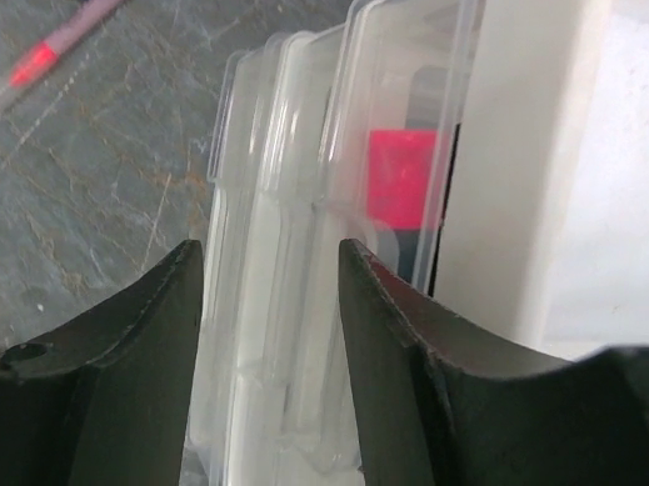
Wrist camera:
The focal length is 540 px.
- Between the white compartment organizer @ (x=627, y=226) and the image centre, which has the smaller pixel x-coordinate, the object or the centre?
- The centre
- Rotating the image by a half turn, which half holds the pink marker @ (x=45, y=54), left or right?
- Right
